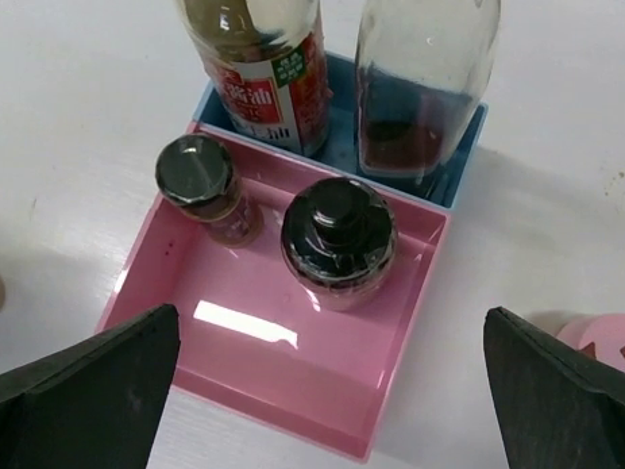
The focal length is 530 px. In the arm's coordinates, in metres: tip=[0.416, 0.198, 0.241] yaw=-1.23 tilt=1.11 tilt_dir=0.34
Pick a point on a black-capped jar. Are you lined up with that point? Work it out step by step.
Black-capped jar: at (339, 233)
Where the gripper would land if lowered straight down: (343, 353)
Error right in the picture ~ 0.000 m
Error up in the picture ~ 0.048 m
Picture right, in the arm's axes = (cos(yaw), sin(yaw)) = (cos(-1.23), sin(-1.23)) = (0.334, -0.942)
Picture up, in the arm's axes = (-sin(yaw), cos(yaw)) = (0.942, 0.334)
Move = error right * picture right + error up * picture up = 0.000 * (0.334, -0.942) + 0.048 * (0.942, 0.334) = (0.045, 0.016) m
Goal = tip + move = (0.416, 0.198) + (0.045, 0.016) = (0.461, 0.214) m
Distance to move = sqrt(0.045**2 + 0.016**2) = 0.048 m
Lined up (within 0.02 m)? 0.048 >= 0.02, so no
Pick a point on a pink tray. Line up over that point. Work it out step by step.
Pink tray: at (308, 369)
Where the gripper would land if lowered straight down: (343, 353)
Error right in the picture ~ -0.024 m
Error up in the picture ~ -0.011 m
Picture right, in the arm's axes = (cos(yaw), sin(yaw)) = (cos(-1.23), sin(-1.23)) = (0.334, -0.942)
Picture up, in the arm's axes = (-sin(yaw), cos(yaw)) = (0.942, 0.334)
Move = error right * picture right + error up * picture up = -0.024 * (0.334, -0.942) + (-0.011) * (0.942, 0.334) = (-0.018, 0.019) m
Goal = tip + move = (0.416, 0.198) + (-0.018, 0.019) = (0.398, 0.217) m
Distance to move = sqrt((-0.018)**2 + 0.019**2) = 0.026 m
Lined up to begin with (within 0.02 m)? 0.026 >= 0.02, so no
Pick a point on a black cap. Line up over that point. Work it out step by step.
Black cap: at (195, 166)
Where the gripper would land if lowered straight down: (343, 353)
Error right in the picture ~ -0.076 m
Error up in the picture ~ 0.091 m
Picture right, in the arm's axes = (cos(yaw), sin(yaw)) = (cos(-1.23), sin(-1.23)) = (0.334, -0.942)
Picture up, in the arm's axes = (-sin(yaw), cos(yaw)) = (0.942, 0.334)
Move = error right * picture right + error up * picture up = -0.076 * (0.334, -0.942) + 0.091 * (0.942, 0.334) = (0.060, 0.102) m
Goal = tip + move = (0.416, 0.198) + (0.060, 0.102) = (0.476, 0.300) m
Distance to move = sqrt(0.060**2 + 0.102**2) = 0.118 m
Lined up to begin with (within 0.02 m)? 0.118 >= 0.02, so no
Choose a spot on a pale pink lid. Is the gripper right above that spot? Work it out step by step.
Pale pink lid: at (624, 342)
Where the gripper would land if lowered straight down: (343, 353)
Error right in the picture ~ 0.143 m
Error up in the picture ~ 0.001 m
Picture right, in the arm's axes = (cos(yaw), sin(yaw)) = (cos(-1.23), sin(-1.23)) = (0.334, -0.942)
Picture up, in the arm's axes = (-sin(yaw), cos(yaw)) = (0.942, 0.334)
Move = error right * picture right + error up * picture up = 0.143 * (0.334, -0.942) + 0.001 * (0.942, 0.334) = (0.049, -0.134) m
Goal = tip + move = (0.416, 0.198) + (0.049, -0.134) = (0.465, 0.064) m
Distance to move = sqrt(0.049**2 + (-0.134)**2) = 0.143 m
Lined up (within 0.02 m)? 0.143 >= 0.02, so no
